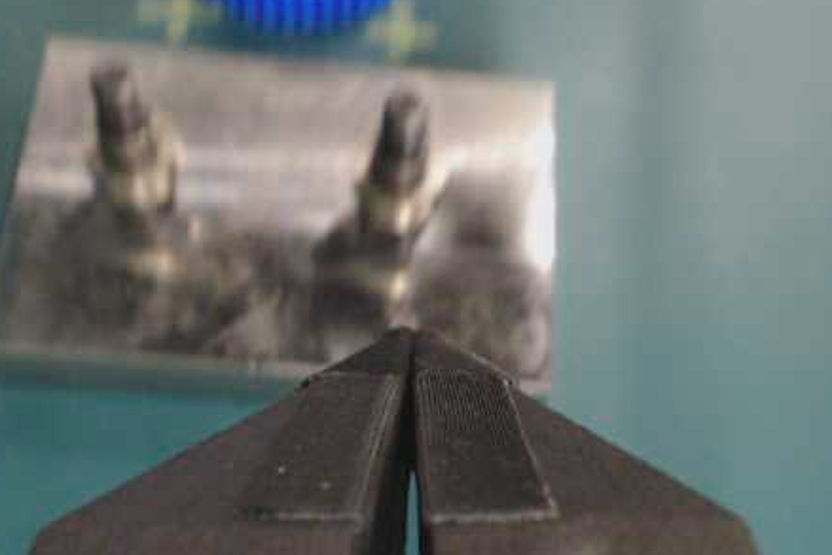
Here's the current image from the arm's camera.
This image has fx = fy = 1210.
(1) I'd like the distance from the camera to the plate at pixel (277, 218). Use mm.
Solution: roughly 330 mm
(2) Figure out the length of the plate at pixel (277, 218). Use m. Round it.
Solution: roughly 0.15 m
